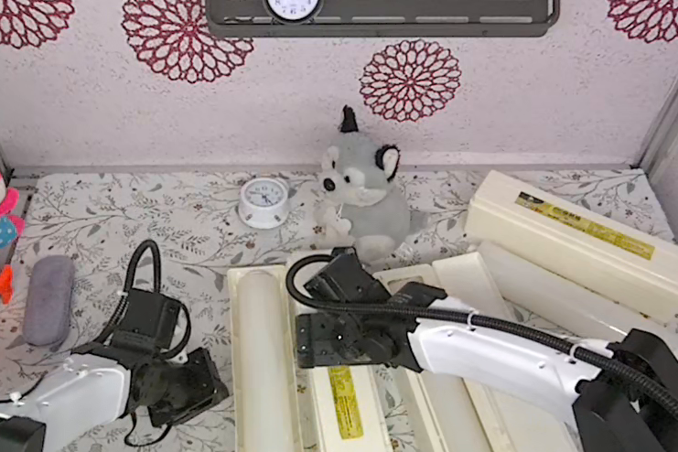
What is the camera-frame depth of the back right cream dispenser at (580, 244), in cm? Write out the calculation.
Actual size ≈ 10.5 cm
Edge pixels: (567, 275), (593, 212)
Apparent size = √((593 − 567)² + (275 − 212)²) = 68 px
Focal length ≈ 680 px
Distance from the camera = focal length × actual size ÷ apparent size = 680 × 10.5 ÷ 68 = 105.0 cm
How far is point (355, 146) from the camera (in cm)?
97.5
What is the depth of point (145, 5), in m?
1.033
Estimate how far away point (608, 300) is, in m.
1.016
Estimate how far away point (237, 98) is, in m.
1.166
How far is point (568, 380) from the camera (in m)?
0.518
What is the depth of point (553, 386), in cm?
53.5
